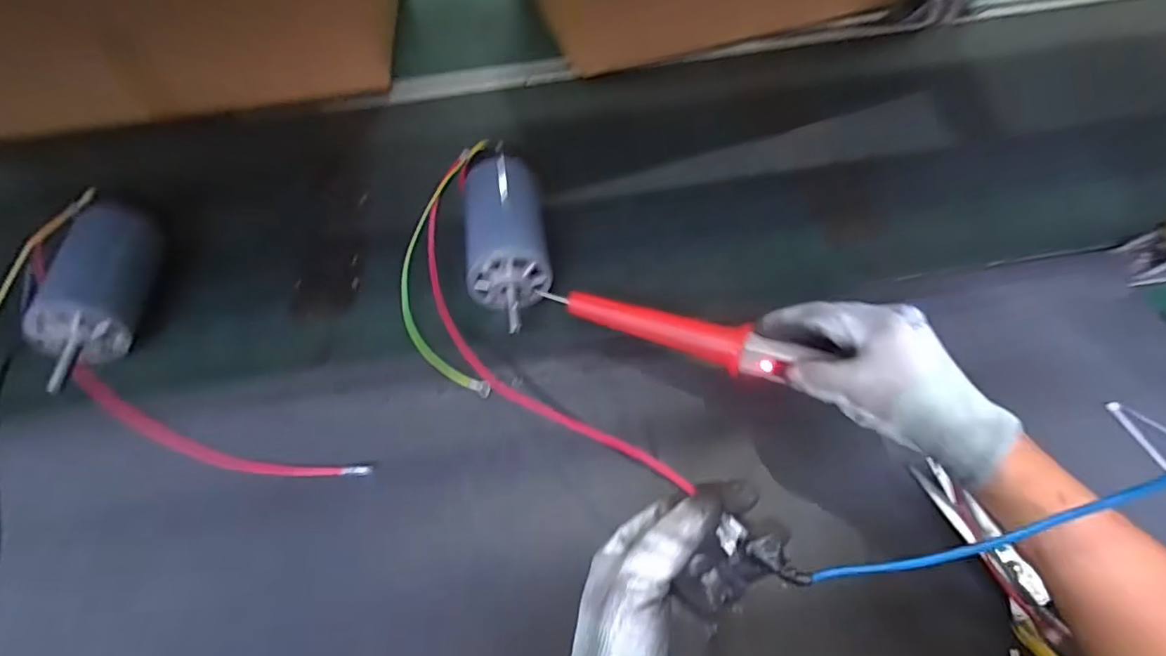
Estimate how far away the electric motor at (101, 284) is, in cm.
51.3
